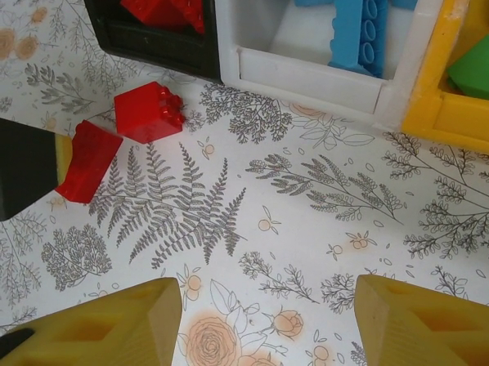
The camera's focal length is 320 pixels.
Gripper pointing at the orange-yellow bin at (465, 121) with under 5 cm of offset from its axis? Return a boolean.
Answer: False
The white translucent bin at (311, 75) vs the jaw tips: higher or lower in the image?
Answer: Higher
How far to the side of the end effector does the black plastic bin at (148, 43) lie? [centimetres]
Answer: 8.6 to the left
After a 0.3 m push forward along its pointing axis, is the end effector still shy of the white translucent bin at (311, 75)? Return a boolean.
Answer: False
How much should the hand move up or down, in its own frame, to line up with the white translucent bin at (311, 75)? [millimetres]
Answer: 42 up
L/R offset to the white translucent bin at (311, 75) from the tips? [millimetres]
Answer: 28 to the right
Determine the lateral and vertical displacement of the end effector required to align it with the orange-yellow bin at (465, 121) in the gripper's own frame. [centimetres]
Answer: 10.2 to the right and 2.6 up
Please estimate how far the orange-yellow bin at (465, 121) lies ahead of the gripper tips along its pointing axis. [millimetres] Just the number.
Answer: 86
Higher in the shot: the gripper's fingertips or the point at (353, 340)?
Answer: The gripper's fingertips
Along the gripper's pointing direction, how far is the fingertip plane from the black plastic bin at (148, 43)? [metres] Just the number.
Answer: 0.186
